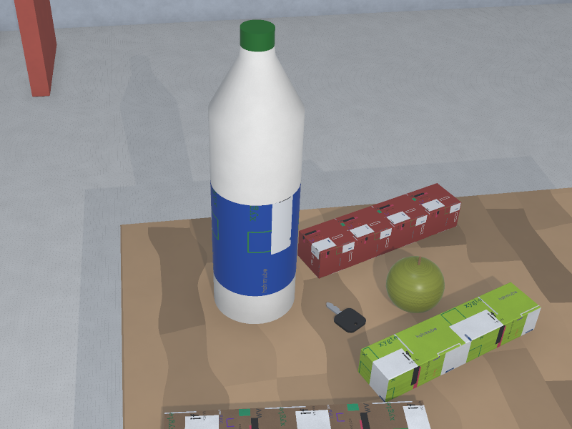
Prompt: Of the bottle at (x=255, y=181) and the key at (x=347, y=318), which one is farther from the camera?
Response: key

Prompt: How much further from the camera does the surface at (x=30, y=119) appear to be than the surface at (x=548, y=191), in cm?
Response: 143.3

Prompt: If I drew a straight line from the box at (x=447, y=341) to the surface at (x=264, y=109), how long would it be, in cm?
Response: 29.0

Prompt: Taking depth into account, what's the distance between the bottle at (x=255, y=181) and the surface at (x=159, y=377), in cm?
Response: 21.7

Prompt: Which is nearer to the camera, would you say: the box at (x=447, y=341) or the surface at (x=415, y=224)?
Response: box at (x=447, y=341)

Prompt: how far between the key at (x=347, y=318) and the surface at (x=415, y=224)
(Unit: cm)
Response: 15.9

